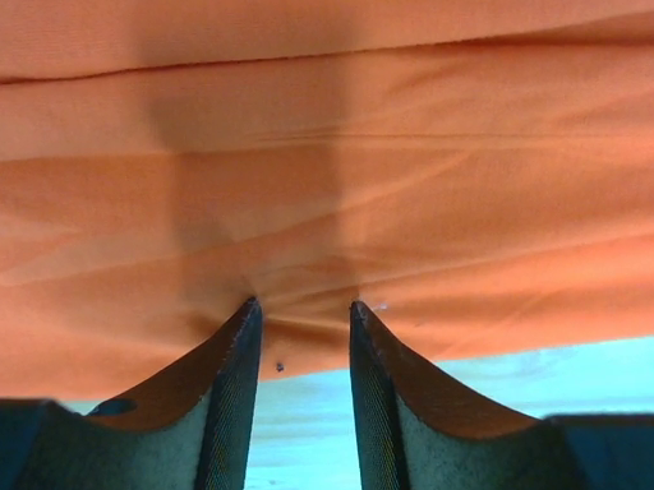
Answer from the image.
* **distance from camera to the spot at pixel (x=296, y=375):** 6.9 inches.
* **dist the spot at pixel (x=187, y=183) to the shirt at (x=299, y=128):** 1.2 inches.
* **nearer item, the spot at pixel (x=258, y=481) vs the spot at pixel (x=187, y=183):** The spot at pixel (x=187, y=183).
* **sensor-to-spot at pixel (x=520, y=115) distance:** 4.7 inches.
